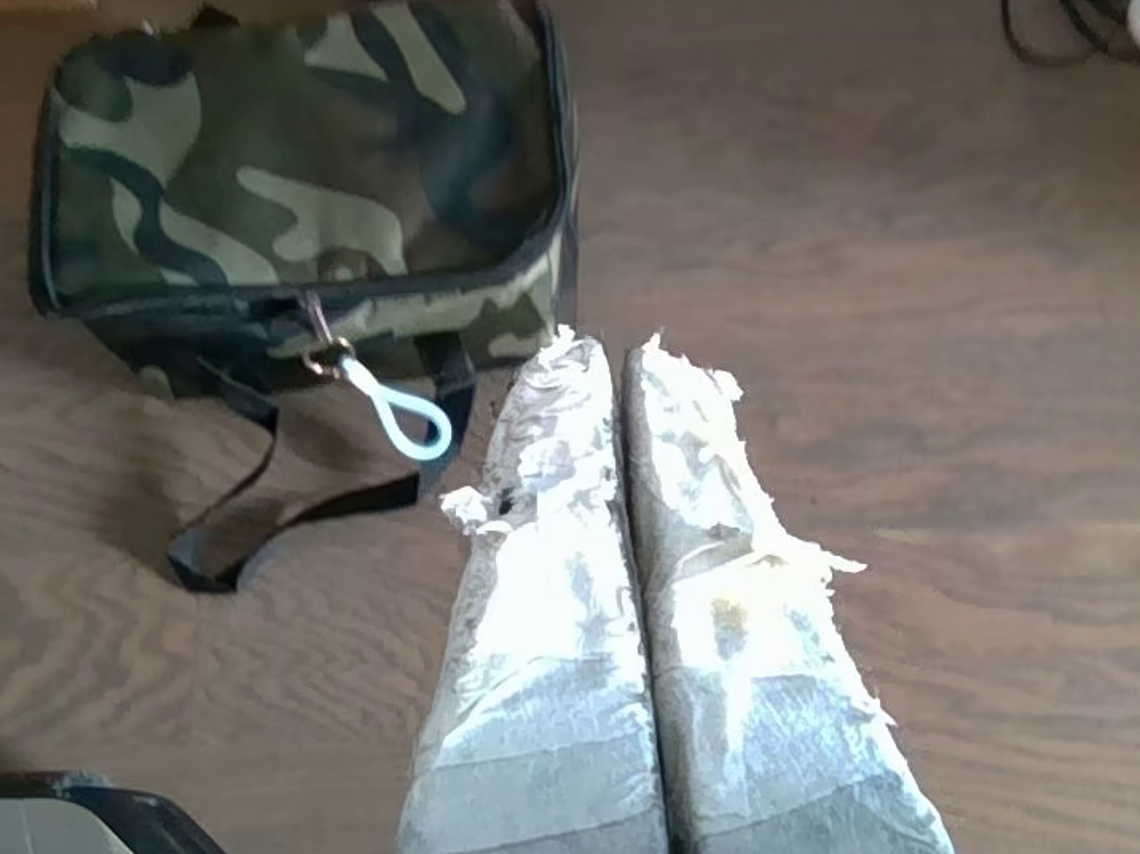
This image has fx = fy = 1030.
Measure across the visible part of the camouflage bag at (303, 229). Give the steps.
Physical span: about 31.5 cm
Edges: (286, 23), (327, 519)
Apparent span = sqrt((327 - 286)^2 + (519 - 23)^2) = 498 px
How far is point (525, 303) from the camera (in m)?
0.60
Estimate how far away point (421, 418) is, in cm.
71.9
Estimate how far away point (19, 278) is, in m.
0.78
